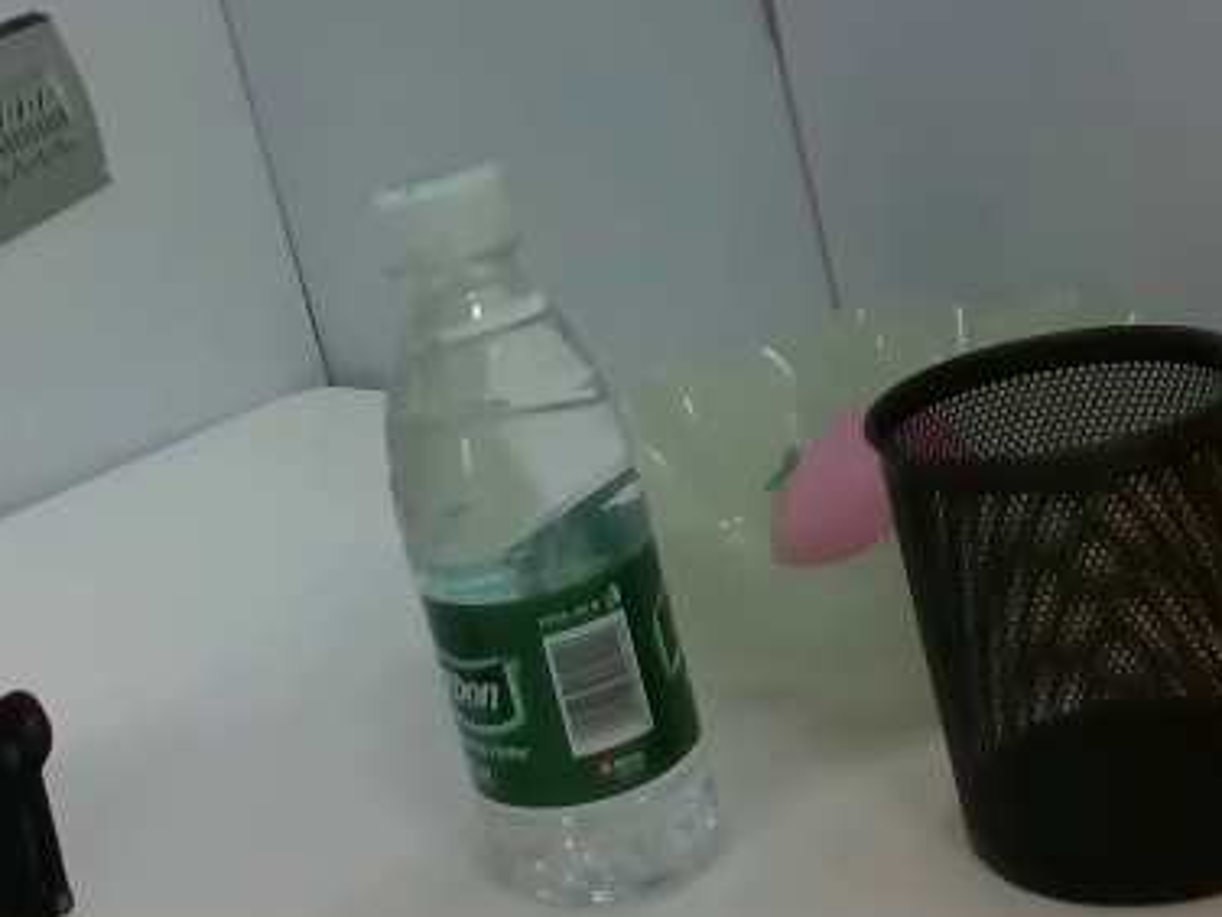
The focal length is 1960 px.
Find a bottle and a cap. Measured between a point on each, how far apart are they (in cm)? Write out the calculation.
Bottle: at (518, 495), depth ≈ 45.8 cm
Cap: at (440, 219), depth ≈ 45.4 cm
Gap across the image ≈ 6.7 cm
Depth gap = 45.8 - 45.4 = 0.4 cm
Straight-line distance = √(gap across the image² + depth gap²) = √(6.7² + 0.4²) = 6.7 cm
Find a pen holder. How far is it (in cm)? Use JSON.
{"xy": [1080, 486], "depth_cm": 39.9}
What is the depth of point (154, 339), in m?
1.028
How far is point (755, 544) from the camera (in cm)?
63.7
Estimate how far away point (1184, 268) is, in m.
0.618
